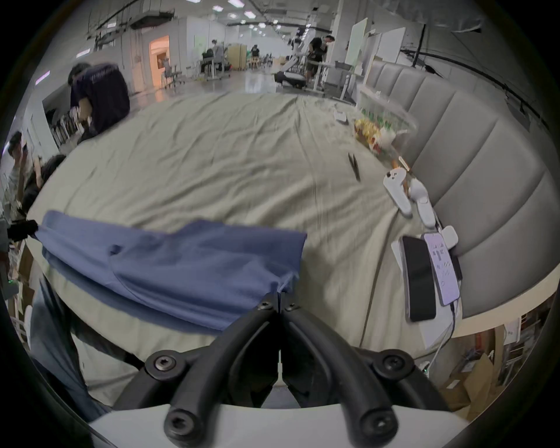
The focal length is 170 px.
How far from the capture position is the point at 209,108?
483 millimetres

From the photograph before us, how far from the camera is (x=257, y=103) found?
1.703ft

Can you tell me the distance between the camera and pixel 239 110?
473mm

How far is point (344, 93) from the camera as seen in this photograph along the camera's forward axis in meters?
2.419

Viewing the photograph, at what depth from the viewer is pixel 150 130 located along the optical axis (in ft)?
1.267
